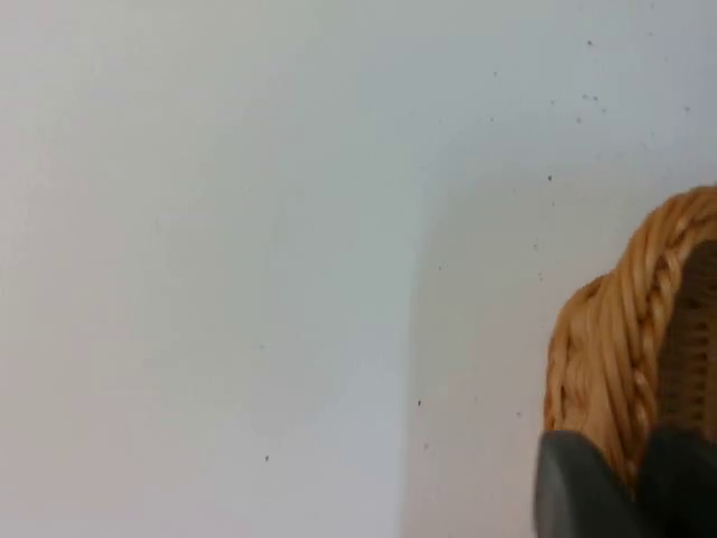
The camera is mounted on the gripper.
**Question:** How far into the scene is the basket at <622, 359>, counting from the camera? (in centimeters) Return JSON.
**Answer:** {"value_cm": 17.7}

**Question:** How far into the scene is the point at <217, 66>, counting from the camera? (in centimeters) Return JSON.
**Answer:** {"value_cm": 20.2}

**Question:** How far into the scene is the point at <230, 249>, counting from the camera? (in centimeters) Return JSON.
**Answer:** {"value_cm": 20.3}

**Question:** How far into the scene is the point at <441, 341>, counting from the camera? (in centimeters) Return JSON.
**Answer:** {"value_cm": 22.5}

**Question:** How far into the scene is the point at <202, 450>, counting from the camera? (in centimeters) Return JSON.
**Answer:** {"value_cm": 20.1}

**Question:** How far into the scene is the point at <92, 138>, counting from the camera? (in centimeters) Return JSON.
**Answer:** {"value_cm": 19.1}

